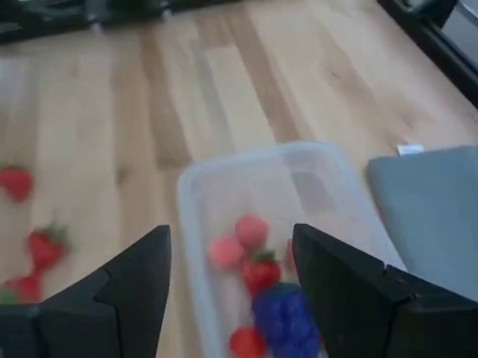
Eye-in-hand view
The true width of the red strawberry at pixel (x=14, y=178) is 1.5 inches.
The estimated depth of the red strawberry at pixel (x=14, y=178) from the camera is 12.5 inches.
